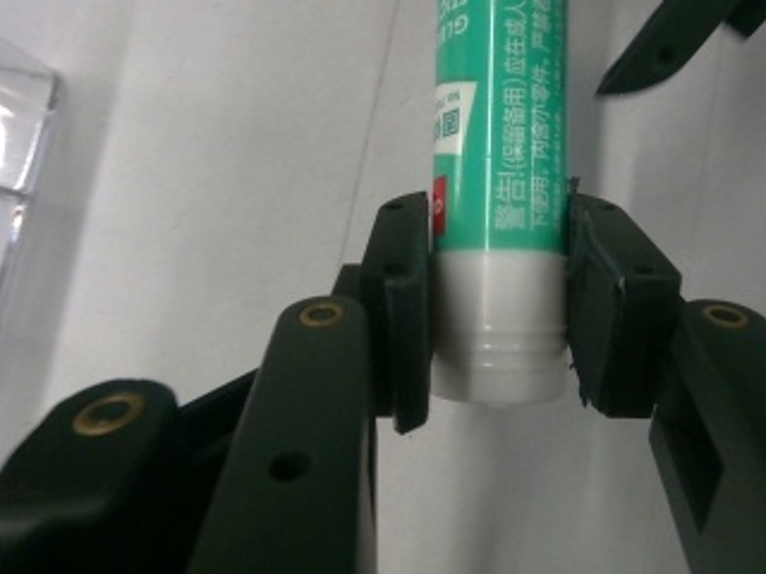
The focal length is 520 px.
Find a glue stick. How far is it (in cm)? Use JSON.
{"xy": [499, 192], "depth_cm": 8.2}
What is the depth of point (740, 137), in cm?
13.7
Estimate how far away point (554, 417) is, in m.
0.133
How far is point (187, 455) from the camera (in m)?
0.062
